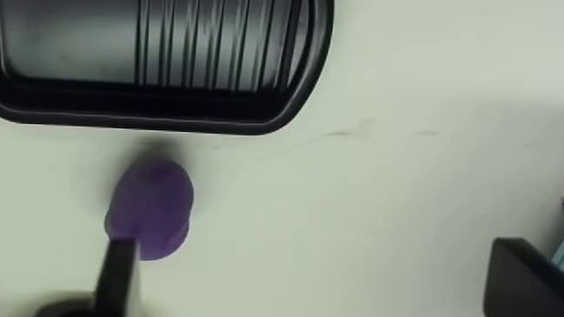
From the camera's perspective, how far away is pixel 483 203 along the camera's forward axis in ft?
1.93

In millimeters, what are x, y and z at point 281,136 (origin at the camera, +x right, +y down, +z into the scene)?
(-2, -17, 521)

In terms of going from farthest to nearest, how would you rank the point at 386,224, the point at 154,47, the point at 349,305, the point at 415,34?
the point at 349,305 → the point at 386,224 → the point at 415,34 → the point at 154,47

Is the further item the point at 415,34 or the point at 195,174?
the point at 195,174

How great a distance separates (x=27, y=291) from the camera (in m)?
0.57

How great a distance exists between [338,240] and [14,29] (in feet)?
1.07

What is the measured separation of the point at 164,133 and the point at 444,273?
29.9 cm

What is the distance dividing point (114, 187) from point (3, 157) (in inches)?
3.66

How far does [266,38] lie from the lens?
1.532 ft

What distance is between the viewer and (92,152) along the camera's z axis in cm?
50.3

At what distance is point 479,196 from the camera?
0.58 metres

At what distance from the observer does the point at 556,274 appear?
143 mm

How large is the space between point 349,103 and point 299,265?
168 millimetres

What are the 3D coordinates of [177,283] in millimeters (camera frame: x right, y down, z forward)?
(-98, 116, 589)

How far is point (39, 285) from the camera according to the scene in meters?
0.57

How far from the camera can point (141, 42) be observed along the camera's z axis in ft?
1.50

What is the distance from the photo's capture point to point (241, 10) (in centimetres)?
45.3

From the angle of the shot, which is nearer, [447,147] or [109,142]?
[109,142]

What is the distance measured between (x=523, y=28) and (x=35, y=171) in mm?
386

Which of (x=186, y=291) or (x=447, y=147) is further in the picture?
(x=186, y=291)

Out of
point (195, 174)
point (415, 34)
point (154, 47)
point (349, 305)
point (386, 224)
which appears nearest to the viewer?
point (154, 47)

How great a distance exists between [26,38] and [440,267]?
41.7cm

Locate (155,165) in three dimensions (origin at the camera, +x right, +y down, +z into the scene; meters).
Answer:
(-0.100, 0.005, 0.500)
